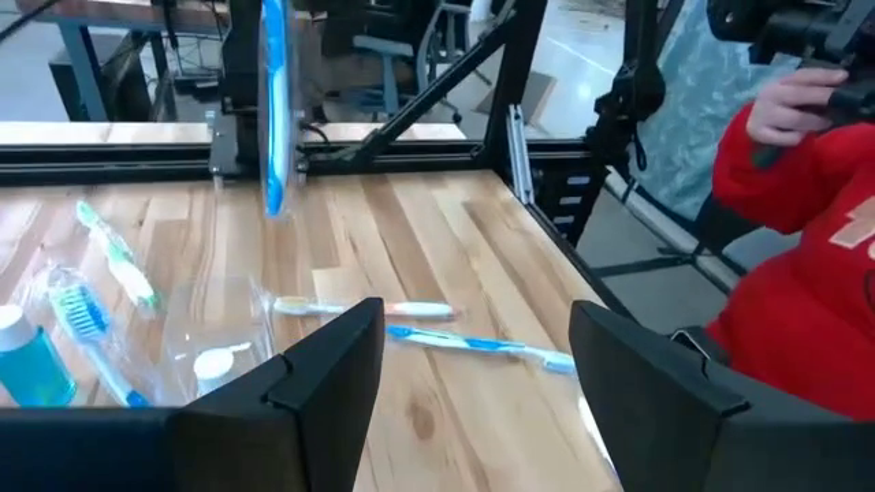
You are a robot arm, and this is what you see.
For the fingers to line up with the toothbrush @ (557,362), the hand should shift 10 cm to the right.
The side-to-side move that centers the gripper on the small blue bottle @ (37,381) is 29 cm to the left.
To point right at the small blue bottle @ (37,381), the image-frame shift for the gripper is down.
For the fingertips to be even with the small blue bottle @ (37,381), the arm must advance 16 cm.
